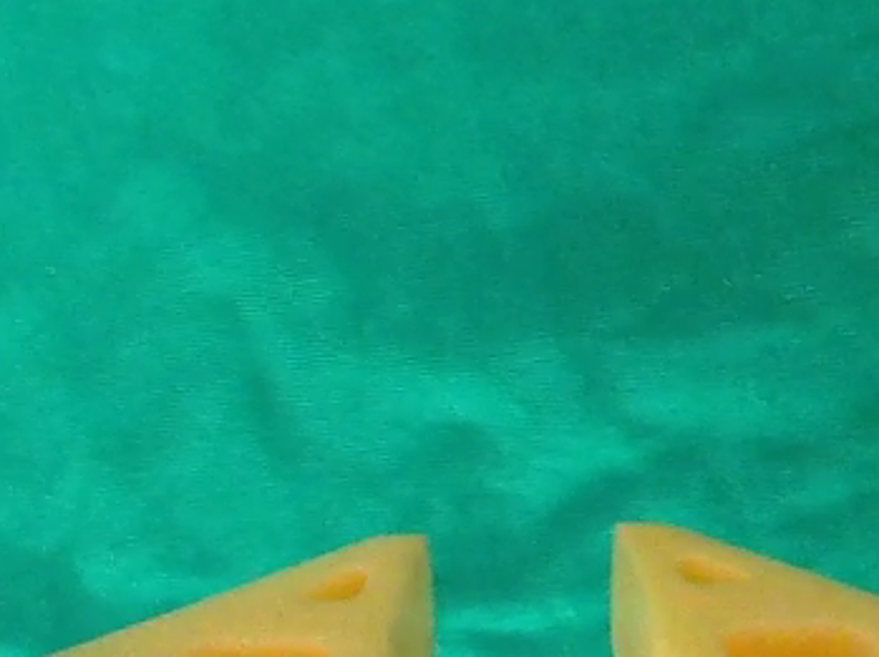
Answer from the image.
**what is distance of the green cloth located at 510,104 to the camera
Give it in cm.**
13.6

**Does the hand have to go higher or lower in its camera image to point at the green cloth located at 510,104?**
up

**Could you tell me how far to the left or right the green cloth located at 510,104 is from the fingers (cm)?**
0.1 left

